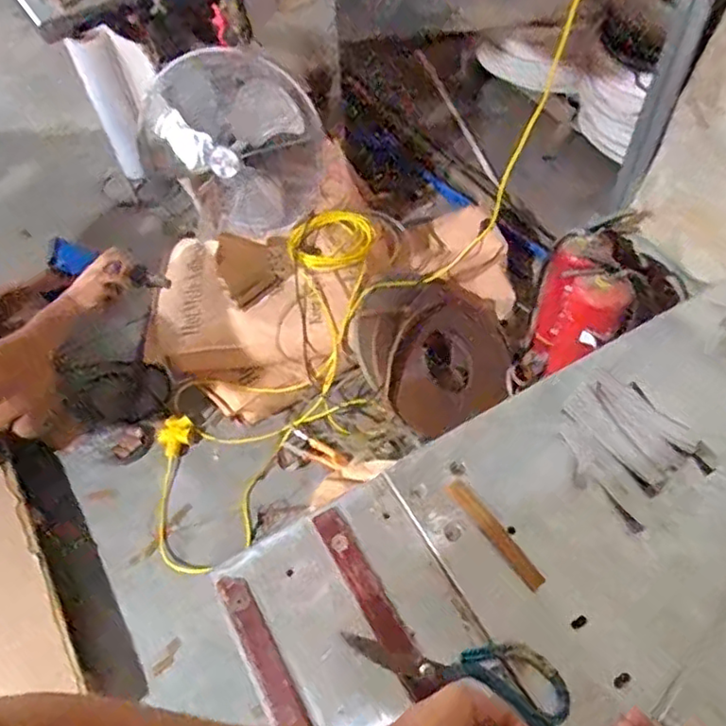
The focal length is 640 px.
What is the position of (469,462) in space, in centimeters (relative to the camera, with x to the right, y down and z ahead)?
(12.0, 11.2, 71.5)

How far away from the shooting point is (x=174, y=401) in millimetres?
1701

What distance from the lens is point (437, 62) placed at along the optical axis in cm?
215.6

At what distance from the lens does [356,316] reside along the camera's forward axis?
5.399ft

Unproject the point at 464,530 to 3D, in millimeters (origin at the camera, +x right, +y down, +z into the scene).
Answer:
(109, 180, 683)

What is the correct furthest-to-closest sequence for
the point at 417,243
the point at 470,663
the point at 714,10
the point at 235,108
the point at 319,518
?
the point at 417,243, the point at 235,108, the point at 714,10, the point at 319,518, the point at 470,663

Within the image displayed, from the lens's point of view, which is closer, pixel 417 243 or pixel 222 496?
pixel 222 496

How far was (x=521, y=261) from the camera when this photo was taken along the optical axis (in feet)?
6.008

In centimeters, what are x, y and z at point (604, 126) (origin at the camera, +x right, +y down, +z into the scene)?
(76.9, -75.4, 202.4)

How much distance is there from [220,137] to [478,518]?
133.3 centimetres

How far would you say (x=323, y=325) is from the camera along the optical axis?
5.461 ft

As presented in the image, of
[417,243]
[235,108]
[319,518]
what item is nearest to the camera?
[319,518]

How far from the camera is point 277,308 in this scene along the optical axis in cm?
168.5

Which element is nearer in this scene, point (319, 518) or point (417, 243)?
point (319, 518)

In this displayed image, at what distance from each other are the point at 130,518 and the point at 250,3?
1309 mm

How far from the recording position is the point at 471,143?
7.095 ft

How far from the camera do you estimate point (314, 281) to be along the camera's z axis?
1.681m

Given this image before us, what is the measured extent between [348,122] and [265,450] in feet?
3.412

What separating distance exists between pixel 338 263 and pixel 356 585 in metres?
1.154

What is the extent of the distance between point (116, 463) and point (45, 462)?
0.171 m

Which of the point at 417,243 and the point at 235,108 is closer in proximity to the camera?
the point at 235,108

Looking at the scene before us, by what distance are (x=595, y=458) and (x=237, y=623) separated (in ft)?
1.398

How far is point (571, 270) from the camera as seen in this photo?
1.441 m
